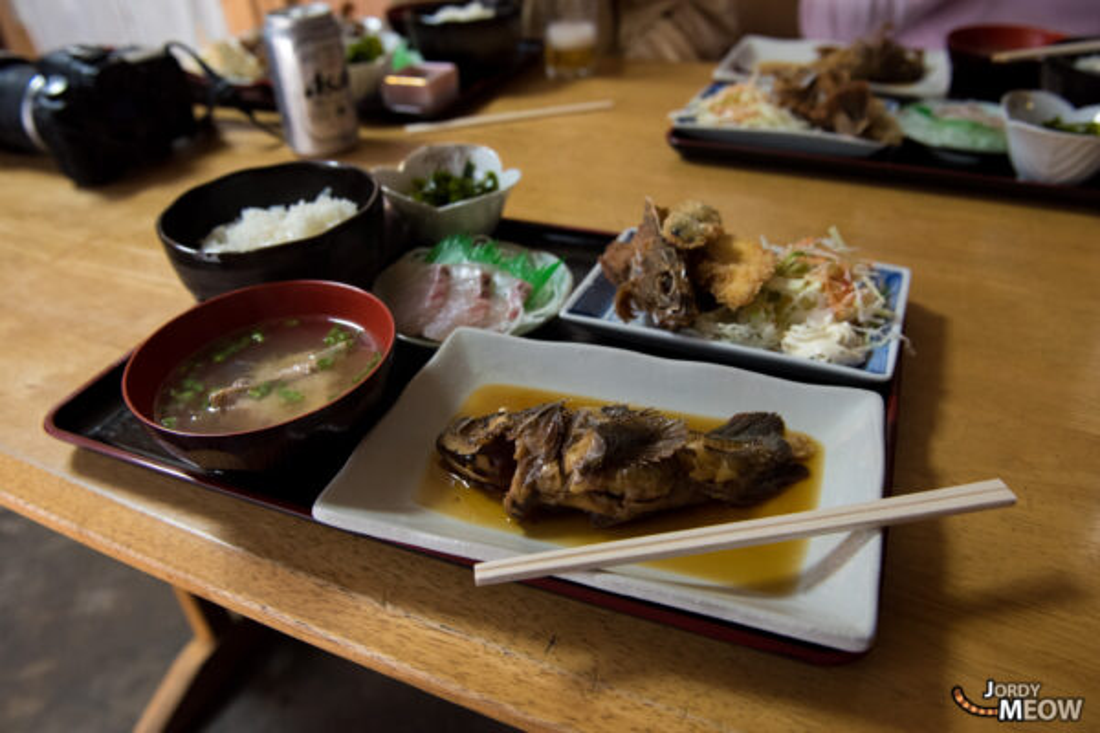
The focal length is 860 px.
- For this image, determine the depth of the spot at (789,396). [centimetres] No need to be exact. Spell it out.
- Thirty-seven centimetres.
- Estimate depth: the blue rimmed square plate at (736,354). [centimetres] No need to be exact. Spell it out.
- Forty centimetres.
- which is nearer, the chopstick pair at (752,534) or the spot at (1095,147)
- The chopstick pair at (752,534).
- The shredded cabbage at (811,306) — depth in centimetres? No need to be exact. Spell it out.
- Forty-three centimetres.
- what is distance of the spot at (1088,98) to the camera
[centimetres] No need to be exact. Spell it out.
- Fifty-eight centimetres.
